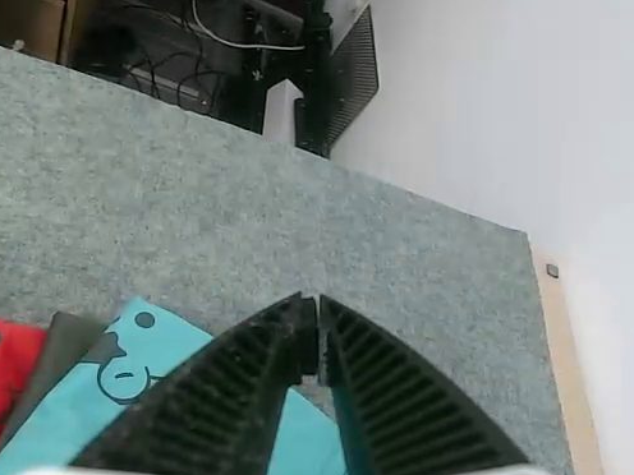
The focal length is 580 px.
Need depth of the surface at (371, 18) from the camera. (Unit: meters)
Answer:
1.177
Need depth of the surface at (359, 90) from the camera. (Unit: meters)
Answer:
1.161
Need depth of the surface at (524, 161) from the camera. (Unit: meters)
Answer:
0.684
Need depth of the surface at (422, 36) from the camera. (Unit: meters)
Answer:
0.969
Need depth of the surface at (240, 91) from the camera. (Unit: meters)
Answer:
1.430
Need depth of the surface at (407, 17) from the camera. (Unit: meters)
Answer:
1.032
